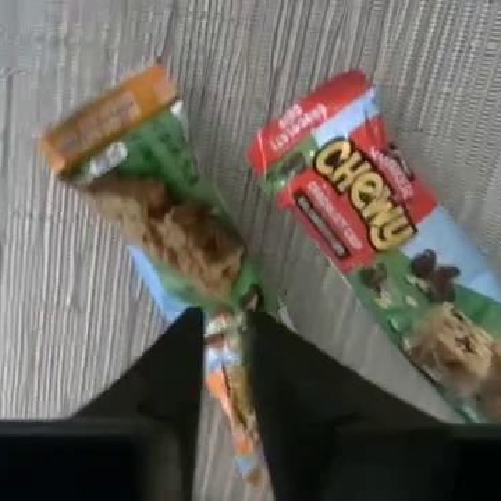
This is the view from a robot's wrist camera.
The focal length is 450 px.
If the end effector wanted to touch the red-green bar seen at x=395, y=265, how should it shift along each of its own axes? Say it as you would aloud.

Right five centimetres; up one centimetre; forward two centimetres.

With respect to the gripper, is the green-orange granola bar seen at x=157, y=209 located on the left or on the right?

Left.

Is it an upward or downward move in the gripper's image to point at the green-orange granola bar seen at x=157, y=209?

Up.

